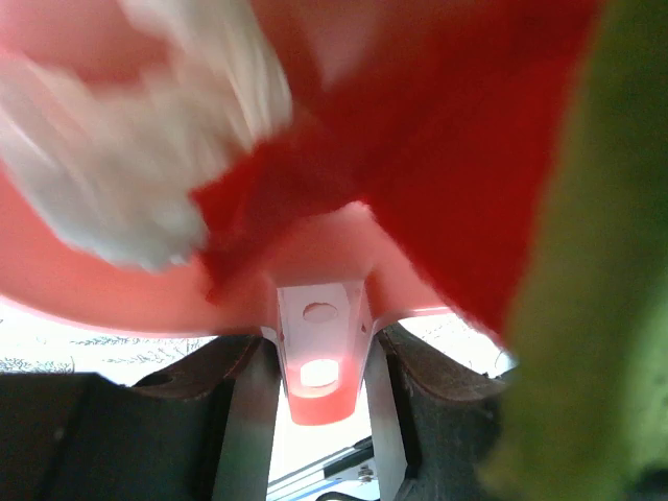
Query: What is the distance between the camera and pixel 389,352? Report lengths in cm. Round it. Leave out the unit.
Result: 9
Query: What is the distance between the camera and pixel 426,185? Report lengths in cm. Round it. Leave out the unit.
Result: 9
Query: What is the distance between the camera and pixel 281,54? Report lengths in cm. Round it. Leave out the unit.
Result: 8
Query: What is the distance between the camera and pixel 46,191? Report lengths in cm. Round it. Leave out the unit.
Result: 8
Query: What is the distance between the camera and pixel 238,52? Report lengths in cm. Round it. Leave out the unit.
Result: 8
Query: What is the distance between the camera and pixel 413,463? Report lengths in cm. Round it. Leave out the unit.
Result: 6
Query: Where along the depth axis is pixel 206,76, counting from the camera? Report lengths in cm. Round it. Leave out the unit.
Result: 8
